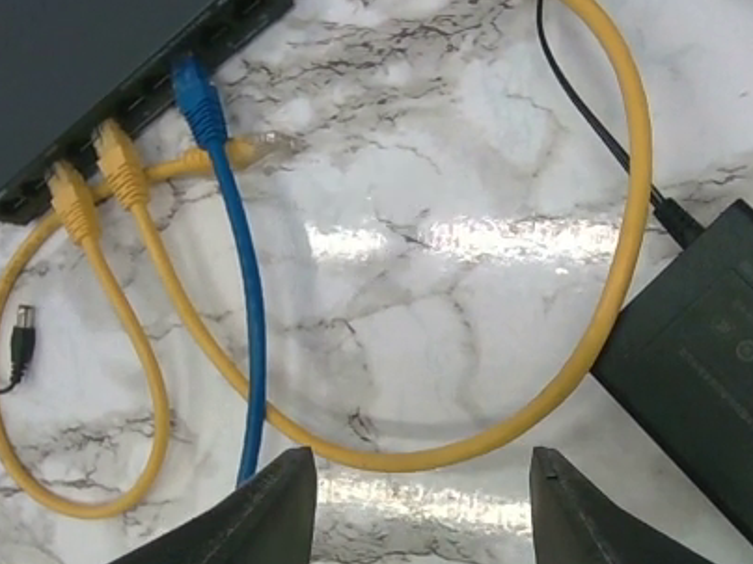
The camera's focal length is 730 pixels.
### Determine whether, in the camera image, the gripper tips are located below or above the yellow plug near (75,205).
below

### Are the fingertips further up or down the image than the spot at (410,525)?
up

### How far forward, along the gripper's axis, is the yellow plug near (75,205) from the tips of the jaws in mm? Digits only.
152

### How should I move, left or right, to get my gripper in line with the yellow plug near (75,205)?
left

